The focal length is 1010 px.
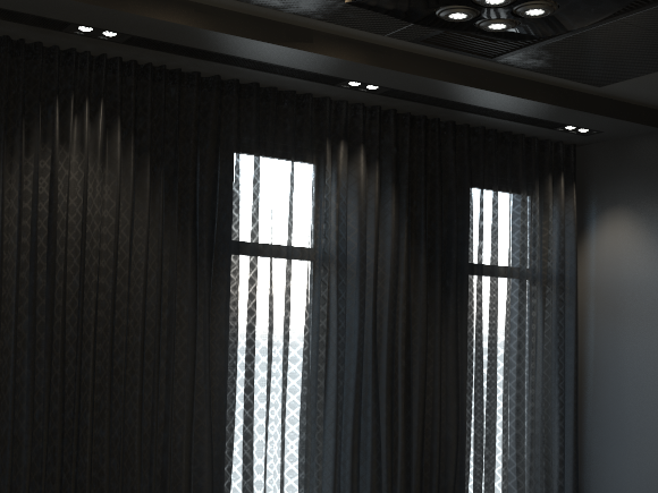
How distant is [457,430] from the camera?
308 inches

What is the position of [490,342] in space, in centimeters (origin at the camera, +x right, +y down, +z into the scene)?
(132, 79, 820)

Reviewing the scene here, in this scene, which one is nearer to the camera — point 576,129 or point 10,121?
point 10,121

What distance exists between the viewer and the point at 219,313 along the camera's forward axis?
695 centimetres

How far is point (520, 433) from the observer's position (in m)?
8.25

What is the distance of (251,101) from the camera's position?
280 inches

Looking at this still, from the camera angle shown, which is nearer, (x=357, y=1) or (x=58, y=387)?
(x=357, y=1)

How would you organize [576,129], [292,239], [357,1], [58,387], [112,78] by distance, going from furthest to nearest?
[576,129], [292,239], [112,78], [58,387], [357,1]

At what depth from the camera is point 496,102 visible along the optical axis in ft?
25.3

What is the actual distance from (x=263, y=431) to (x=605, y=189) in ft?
12.8

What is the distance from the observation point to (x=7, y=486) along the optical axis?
5.91 metres

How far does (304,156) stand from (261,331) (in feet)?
4.31

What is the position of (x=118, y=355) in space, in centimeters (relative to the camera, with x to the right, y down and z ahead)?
(-136, 71, 646)

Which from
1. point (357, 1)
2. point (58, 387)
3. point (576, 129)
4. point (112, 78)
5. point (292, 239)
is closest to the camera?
point (357, 1)

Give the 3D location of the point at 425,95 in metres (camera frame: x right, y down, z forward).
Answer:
(0.72, -1.11, 7.54)

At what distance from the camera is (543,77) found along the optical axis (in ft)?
24.8

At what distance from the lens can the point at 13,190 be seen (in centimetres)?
619

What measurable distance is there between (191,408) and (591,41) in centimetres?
358

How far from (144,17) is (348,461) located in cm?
346

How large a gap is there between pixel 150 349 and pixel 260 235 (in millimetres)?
1172

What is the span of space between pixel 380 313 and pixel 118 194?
7.44 feet

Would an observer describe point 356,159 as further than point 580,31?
Yes

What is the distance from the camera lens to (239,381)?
6.91m
